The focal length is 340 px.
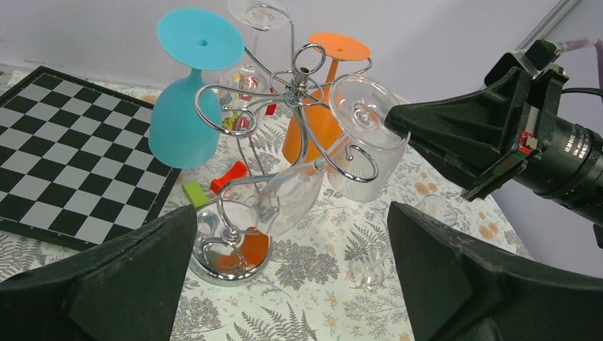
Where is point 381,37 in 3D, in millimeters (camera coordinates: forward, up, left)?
(770, 302, -182)

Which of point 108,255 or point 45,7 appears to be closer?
point 108,255

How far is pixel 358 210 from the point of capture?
71.0cm

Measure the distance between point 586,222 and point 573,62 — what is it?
368mm

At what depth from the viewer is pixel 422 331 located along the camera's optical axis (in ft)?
0.363

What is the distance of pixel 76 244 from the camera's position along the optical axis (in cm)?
44.6

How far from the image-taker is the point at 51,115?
0.560 m

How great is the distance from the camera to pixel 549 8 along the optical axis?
0.807 meters

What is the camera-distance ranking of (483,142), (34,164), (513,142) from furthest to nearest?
(34,164)
(483,142)
(513,142)

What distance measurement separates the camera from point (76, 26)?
610 mm

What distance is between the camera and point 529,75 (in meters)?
0.268

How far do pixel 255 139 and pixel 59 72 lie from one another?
15.33 inches

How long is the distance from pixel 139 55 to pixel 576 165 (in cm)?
71.9

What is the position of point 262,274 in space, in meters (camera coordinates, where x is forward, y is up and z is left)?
(0.544, -0.166, 0.063)

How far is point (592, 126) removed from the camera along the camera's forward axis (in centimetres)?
75.2

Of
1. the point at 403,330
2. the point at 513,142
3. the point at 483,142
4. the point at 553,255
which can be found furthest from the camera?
the point at 553,255

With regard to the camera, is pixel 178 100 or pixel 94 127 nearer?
pixel 178 100

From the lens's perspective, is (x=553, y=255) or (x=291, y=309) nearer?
(x=291, y=309)

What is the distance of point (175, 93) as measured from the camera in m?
0.346

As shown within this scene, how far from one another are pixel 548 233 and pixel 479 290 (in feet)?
3.061

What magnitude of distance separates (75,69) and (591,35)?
111.2cm

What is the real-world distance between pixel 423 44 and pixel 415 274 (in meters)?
0.811

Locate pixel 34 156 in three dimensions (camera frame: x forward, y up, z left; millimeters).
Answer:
(504, 22, 404)
